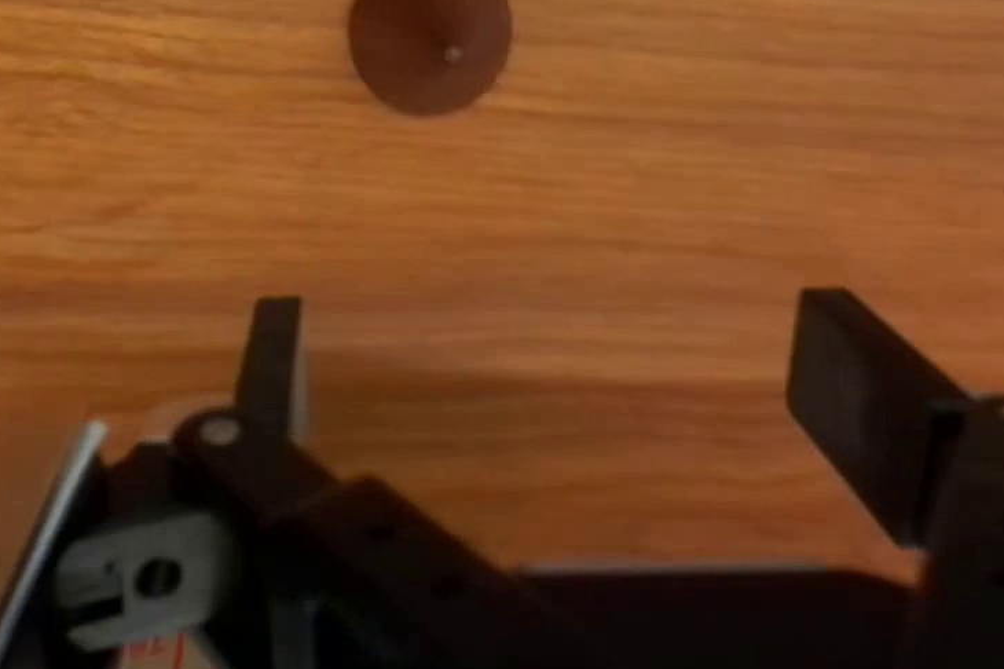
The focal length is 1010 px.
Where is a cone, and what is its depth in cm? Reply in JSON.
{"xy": [424, 35], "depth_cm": 23.9}
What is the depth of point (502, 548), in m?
0.282
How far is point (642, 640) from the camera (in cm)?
8.7
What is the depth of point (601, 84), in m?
0.244
